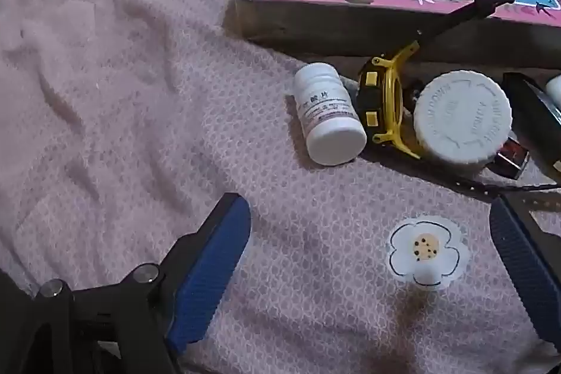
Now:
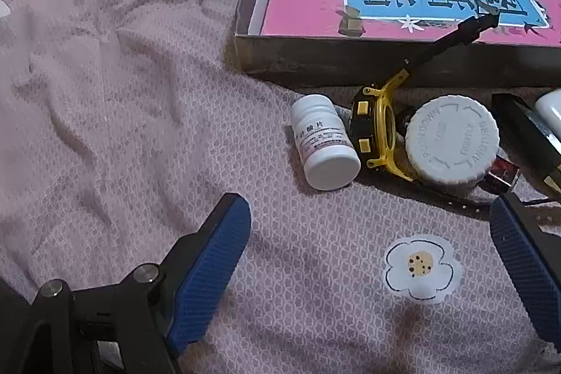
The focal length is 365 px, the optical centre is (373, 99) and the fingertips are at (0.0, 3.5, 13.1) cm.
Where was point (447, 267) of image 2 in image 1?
[454, 252]
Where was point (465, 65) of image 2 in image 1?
[475, 41]
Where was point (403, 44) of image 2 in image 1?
[414, 15]
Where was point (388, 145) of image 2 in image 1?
[396, 120]
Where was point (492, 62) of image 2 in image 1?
[503, 40]
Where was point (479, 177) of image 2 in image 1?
[489, 158]
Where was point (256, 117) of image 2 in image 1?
[256, 86]
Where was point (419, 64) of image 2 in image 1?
[431, 36]
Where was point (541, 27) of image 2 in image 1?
[552, 8]
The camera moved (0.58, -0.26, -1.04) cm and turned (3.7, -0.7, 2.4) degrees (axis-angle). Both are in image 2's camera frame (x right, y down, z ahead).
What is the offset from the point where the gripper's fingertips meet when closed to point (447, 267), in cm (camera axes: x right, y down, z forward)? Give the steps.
In image 1: (454, 252)
Lens distortion: significant, but it mostly cancels in the depth
With the camera's turn undone = (454, 252) rotated by (-3.7, 0.7, -2.4) degrees = (468, 277)
Disparity in x = 468 − 447 = 21 px
Pixels from centre = 468 − 373 = 95 px
Depth = (focal length × move right − pixels from centre × move ahead) ÷ disparity = (365 × 0.58 − 95 × (-1.04)) ÷ 21 = (211.7 − (-98.8)) ÷ 21 = 310.5 ÷ 21 = 14.8 cm
Right of the camera ≈ 3.3 cm
Down from the camera ≈ 7.5 cm
Offset = (right, down, depth) − fingertips = (3.3, 7.5, 14.8) − (0.0, 3.5, 13.1) = (3.3, 4.0, 1.7) cm
Between the fingers? no
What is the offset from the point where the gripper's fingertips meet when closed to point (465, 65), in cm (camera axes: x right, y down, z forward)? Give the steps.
In image 1: (475, 41)
Lens distortion: too large to triangulate
Depth by eye ≈ 21.7 cm
Right of the camera ≈ 5.6 cm
Down from the camera ≈ -2.1 cm
Offset = (right, down, depth) − fingertips = (5.6, -2.1, 21.7) − (0.0, 3.5, 13.1) = (5.6, -5.6, 8.6) cm
Between the fingers? no
